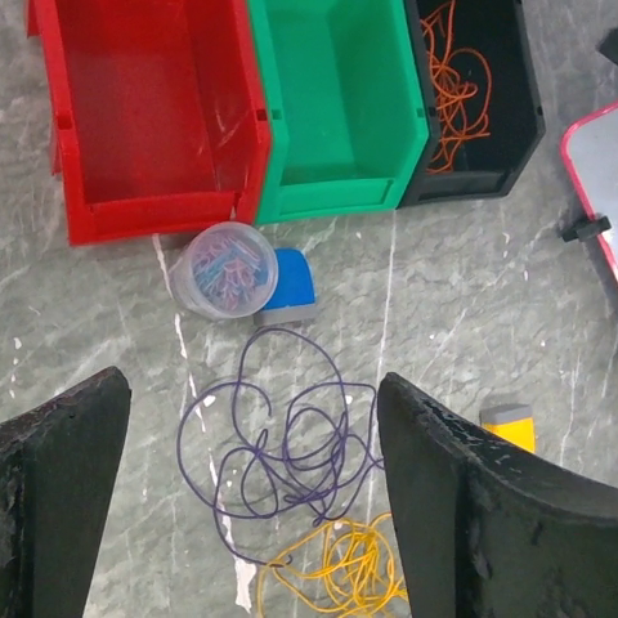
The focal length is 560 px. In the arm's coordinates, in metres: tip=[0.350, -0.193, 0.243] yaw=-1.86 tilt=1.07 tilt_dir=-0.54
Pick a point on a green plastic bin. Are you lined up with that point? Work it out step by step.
Green plastic bin: at (334, 44)
Spot straight below the gripper: (112, 377)
Gap right in the picture ≈ 0.158 m
Gap up in the picture ≈ 0.269 m
Picture right, in the arm's axes = (cos(yaw), sin(yaw)) = (cos(-1.86), sin(-1.86)) = (-0.285, -0.958)
Picture up, in the arm's axes = (-sin(yaw), cos(yaw)) = (0.958, -0.285)
Move = gap right * picture right + gap up * picture up = 0.158 * (-0.285, -0.958) + 0.269 * (0.958, -0.285) = (0.213, -0.228) m
Target = tip + move = (0.350, -0.193) + (0.213, -0.228) = (0.563, -0.421) m
Distance to move = sqrt(0.213^2 + (-0.228)^2) = 0.312 m
Lined up (within 0.02 m)? 0.312 >= 0.02, so no
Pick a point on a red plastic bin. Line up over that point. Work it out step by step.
Red plastic bin: at (156, 90)
Spot straight below the gripper: (112, 377)
Gap right in the picture ≈ 0.018 m
Gap up in the picture ≈ 0.199 m
Picture right, in the arm's axes = (cos(yaw), sin(yaw)) = (cos(-1.86), sin(-1.86)) = (-0.285, -0.958)
Picture up, in the arm's axes = (-sin(yaw), cos(yaw)) = (0.958, -0.285)
Move = gap right * picture right + gap up * picture up = 0.018 * (-0.285, -0.958) + 0.199 * (0.958, -0.285) = (0.186, -0.074) m
Target = tip + move = (0.350, -0.193) + (0.186, -0.074) = (0.536, -0.267) m
Distance to move = sqrt(0.186^2 + (-0.074)^2) = 0.200 m
Lined up to begin with (within 0.02 m)? 0.200 >= 0.02, so no
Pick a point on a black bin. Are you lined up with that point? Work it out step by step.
Black bin: at (482, 170)
Spot straight below the gripper: (112, 377)
Gap right in the picture ≈ 0.299 m
Gap up in the picture ≈ 0.184 m
Picture right, in the arm's axes = (cos(yaw), sin(yaw)) = (cos(-1.86), sin(-1.86)) = (-0.285, -0.958)
Picture up, in the arm's axes = (-sin(yaw), cos(yaw)) = (0.958, -0.285)
Move = gap right * picture right + gap up * picture up = 0.299 * (-0.285, -0.958) + 0.184 * (0.958, -0.285) = (0.091, -0.339) m
Target = tip + move = (0.350, -0.193) + (0.091, -0.339) = (0.441, -0.532) m
Distance to move = sqrt(0.091^2 + (-0.339)^2) = 0.351 m
Lined up (within 0.02 m)? 0.351 >= 0.02, so no
